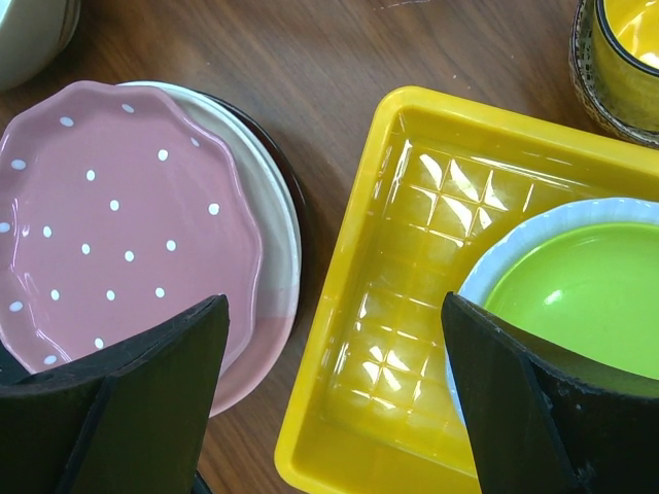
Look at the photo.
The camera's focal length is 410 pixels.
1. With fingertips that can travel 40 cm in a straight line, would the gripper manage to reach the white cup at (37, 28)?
yes
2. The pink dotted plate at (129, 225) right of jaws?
no
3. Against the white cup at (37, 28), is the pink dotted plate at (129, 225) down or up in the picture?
down
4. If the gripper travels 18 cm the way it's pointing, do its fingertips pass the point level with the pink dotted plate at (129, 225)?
yes
